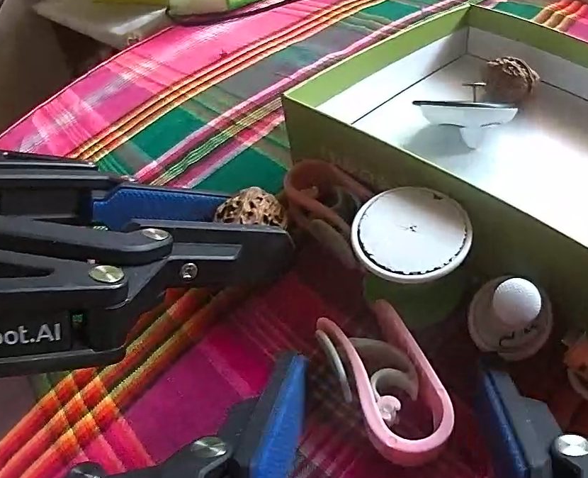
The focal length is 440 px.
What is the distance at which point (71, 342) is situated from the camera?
7.7 centimetres

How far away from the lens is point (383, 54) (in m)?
0.189

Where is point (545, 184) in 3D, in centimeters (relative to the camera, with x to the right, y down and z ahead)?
(10.3, -2.4, 15.8)

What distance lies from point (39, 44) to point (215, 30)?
0.792 metres

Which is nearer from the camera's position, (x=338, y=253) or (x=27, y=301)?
(x=27, y=301)

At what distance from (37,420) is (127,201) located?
89 mm

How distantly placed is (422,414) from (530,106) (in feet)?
0.557

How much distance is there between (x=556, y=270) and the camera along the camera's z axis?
0.345ft

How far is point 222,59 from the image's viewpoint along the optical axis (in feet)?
0.935

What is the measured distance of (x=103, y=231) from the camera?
3.92 inches

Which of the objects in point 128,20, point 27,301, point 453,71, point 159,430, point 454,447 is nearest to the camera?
point 27,301

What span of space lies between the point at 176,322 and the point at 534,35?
227mm

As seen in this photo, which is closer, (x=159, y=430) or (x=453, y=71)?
(x=159, y=430)

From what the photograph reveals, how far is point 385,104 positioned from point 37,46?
0.986m

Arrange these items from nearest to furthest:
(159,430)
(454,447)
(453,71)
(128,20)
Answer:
(454,447) < (159,430) < (453,71) < (128,20)

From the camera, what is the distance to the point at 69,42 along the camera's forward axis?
86.1 cm

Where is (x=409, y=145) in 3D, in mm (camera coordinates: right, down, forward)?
(50, -42, 184)

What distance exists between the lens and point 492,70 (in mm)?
186

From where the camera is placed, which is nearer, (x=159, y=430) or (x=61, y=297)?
(x=61, y=297)

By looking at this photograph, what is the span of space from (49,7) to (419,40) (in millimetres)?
815

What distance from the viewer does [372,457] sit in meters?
0.108

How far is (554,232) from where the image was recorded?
0.100 meters

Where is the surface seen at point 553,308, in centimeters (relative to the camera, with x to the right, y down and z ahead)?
(7.7, 2.1, 11.3)
